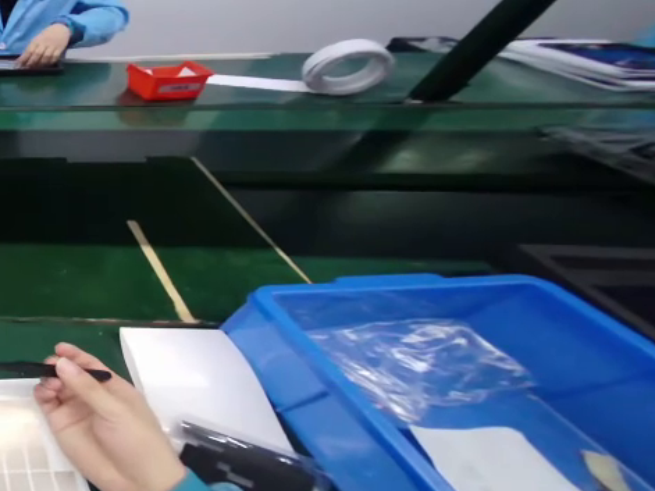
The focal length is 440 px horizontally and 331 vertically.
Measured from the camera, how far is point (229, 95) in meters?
1.174

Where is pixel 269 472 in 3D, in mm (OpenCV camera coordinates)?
(-19, 223, 429)

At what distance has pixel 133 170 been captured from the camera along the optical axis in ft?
2.406

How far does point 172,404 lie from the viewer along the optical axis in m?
0.440

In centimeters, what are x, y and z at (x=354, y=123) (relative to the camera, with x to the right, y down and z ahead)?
(8.7, -34.1, 132.7)

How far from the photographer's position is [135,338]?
484mm

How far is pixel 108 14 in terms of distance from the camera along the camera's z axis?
1.121 m

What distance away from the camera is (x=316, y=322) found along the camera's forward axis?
58.8cm

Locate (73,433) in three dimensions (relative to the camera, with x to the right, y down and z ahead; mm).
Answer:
(-135, 199, 354)

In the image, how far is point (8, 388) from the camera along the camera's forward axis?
36.4 cm

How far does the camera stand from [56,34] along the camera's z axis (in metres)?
0.985

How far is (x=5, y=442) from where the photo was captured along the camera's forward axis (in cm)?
33.3
